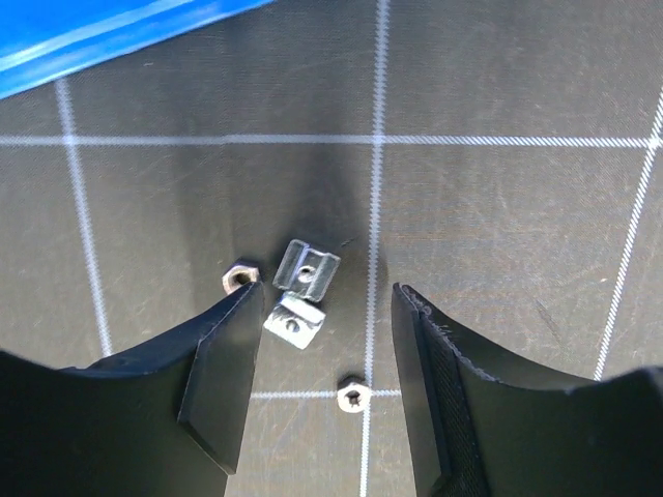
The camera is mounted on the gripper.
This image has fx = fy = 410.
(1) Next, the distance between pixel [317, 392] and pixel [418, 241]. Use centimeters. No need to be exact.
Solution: Approximately 8 centimeters.
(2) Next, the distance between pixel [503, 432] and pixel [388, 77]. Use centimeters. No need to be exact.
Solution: Approximately 12 centimeters.
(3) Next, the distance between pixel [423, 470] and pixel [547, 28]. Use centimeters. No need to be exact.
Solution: Approximately 15 centimeters.
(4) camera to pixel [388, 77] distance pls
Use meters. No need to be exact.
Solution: Estimated at 0.14 meters.
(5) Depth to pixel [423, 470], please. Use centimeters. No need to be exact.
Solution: About 10 centimeters.
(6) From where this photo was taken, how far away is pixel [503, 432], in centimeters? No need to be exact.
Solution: Around 5 centimeters.
